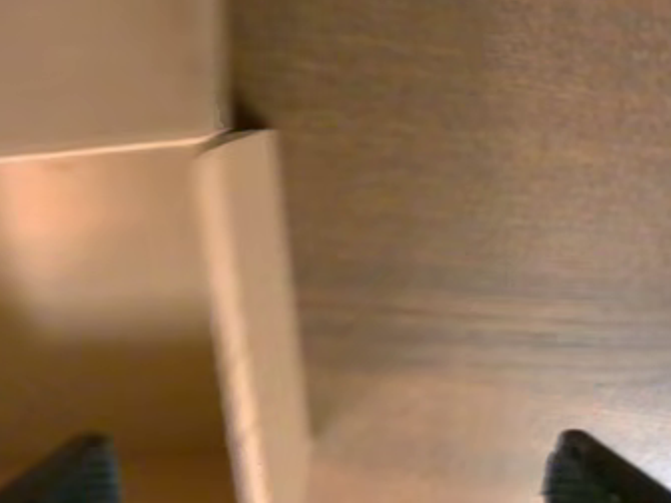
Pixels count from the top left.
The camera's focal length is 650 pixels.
**Question:** Distance of the spot at pixel (x=408, y=110) from the lens, in m? No need to be exact.
**Answer:** about 0.25 m

**Question:** Distance of the spot at pixel (x=648, y=122) from the lens, in m? No need to be exact.
**Answer:** about 0.25 m

**Question:** Distance of the spot at pixel (x=438, y=188) from the lens, in m? No need to be exact.
**Answer:** about 0.26 m

**Question:** Distance of the spot at pixel (x=82, y=252) from the lens, in m? No need to be exact.
**Answer:** about 0.27 m

**Question:** Distance of the spot at pixel (x=494, y=262) from the lens, in m? No need to be exact.
**Answer:** about 0.26 m

**Question:** Distance of the spot at pixel (x=366, y=338) from the lens, in m? No need to be exact.
**Answer:** about 0.27 m

**Question:** The spot at pixel (x=622, y=136) is how far from the camera, in m? No need to be exact.
**Answer:** about 0.25 m

**Question:** what is distance between the spot at pixel (x=366, y=338) and the spot at pixel (x=622, y=136)
(Unit: m) No need to be exact.
**Answer:** about 0.13 m

